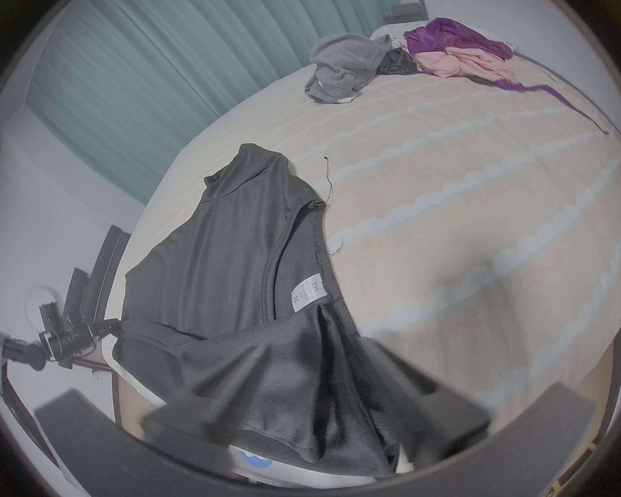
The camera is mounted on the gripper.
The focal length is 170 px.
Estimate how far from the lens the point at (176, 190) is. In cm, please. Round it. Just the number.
49
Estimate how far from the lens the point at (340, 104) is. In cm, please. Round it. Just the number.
28
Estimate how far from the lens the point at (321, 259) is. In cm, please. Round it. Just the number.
15
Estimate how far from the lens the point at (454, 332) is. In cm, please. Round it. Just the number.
9
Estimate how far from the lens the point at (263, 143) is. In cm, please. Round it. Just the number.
32
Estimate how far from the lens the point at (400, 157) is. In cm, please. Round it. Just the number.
16
